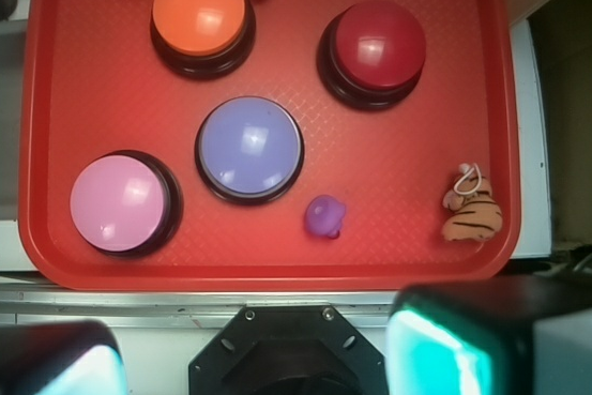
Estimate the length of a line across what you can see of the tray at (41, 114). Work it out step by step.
Physical span ~ 38.5 cm
Edge pixels: (23, 122), (515, 122)
Span in pixels = 515 - 23 = 492 px
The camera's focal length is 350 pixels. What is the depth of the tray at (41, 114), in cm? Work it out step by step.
Distance from the camera = focal length * physical span / span in pixels = 350 * 38.5 / 492 = 27.4 cm
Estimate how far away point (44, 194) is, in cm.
26.8
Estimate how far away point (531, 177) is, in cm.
28.4
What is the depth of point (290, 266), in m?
0.273
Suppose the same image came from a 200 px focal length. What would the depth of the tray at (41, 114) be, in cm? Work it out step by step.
Distance from the camera = focal length * physical span / span in pixels = 200 * 38.5 / 492 = 15.7 cm
